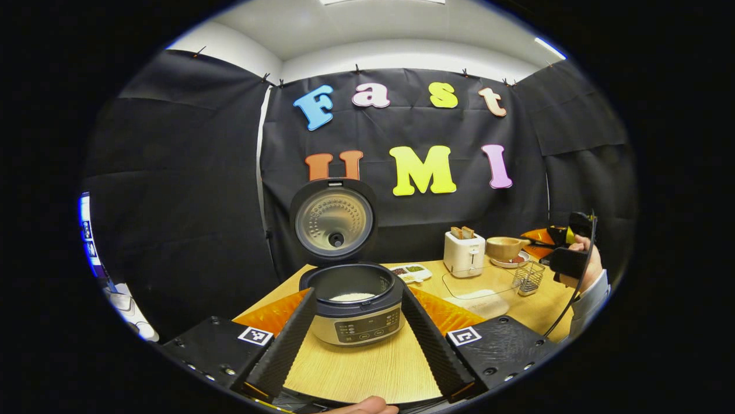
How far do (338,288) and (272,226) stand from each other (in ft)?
2.267

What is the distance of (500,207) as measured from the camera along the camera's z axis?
0.806 meters

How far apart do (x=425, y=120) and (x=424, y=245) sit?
755 mm

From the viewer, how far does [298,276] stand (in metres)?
0.682

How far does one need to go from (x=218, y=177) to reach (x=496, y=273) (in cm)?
128.5

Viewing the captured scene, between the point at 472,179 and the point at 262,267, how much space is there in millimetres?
1258

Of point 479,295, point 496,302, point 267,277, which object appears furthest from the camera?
point 267,277

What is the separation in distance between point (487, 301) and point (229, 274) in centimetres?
107.8

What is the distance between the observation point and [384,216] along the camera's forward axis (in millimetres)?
909

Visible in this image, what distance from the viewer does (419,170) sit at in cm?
89.0

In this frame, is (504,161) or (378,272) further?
(504,161)

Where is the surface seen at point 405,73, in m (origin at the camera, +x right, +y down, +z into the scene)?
(0.236, -0.957, 0.863)

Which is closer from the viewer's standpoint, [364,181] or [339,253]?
[339,253]

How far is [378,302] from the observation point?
11.15 inches

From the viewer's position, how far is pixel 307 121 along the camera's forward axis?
931mm

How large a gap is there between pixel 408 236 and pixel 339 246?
0.516 m

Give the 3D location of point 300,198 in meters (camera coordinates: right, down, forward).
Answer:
(-0.148, -0.021, 0.389)

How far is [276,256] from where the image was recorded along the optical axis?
0.963 metres

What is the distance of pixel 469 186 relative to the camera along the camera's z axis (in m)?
0.849

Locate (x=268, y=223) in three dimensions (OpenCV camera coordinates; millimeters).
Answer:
(-555, 101, 937)

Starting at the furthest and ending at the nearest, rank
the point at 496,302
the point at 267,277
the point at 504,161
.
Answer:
1. the point at 267,277
2. the point at 504,161
3. the point at 496,302

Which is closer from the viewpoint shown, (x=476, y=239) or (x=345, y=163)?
(x=476, y=239)

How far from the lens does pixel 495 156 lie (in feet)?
2.623
